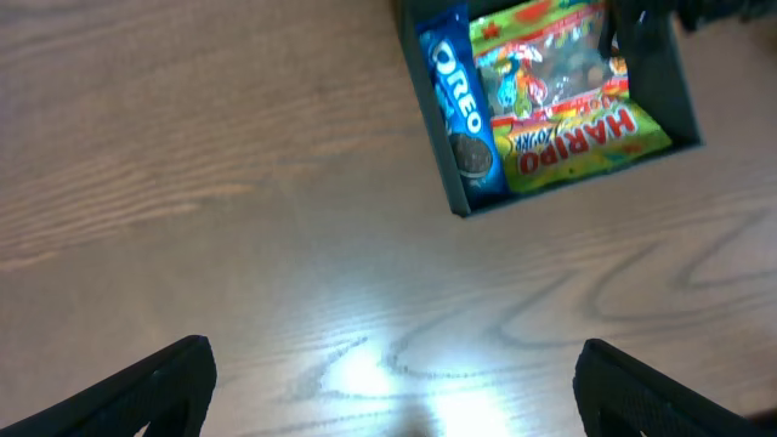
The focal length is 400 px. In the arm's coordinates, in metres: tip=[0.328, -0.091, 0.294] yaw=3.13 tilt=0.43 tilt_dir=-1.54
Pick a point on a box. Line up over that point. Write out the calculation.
Box: at (657, 79)
Going straight down, the gripper lands at: (396, 243)
Error right in the image ≈ 0.219 m
Error up in the image ≈ 0.146 m
Image right, in the arm's axes = (cos(yaw), sin(yaw)) = (cos(3.13), sin(3.13)) = (-1.000, 0.012)
Image up, in the arm's axes = (-sin(yaw), cos(yaw)) = (-0.012, -1.000)
Move = error right × image right + error up × image up = 0.219 × (-1.000, 0.012) + 0.146 × (-0.012, -1.000) = (-0.221, -0.143) m
Goal = tip + move = (0.328, -0.091) + (-0.221, -0.143) = (0.107, -0.234) m
Length of the move = √((-0.221)² + (-0.143)²) = 0.263 m
Lined up already (within 0.02 m)? 0.263 ≥ 0.02, so no
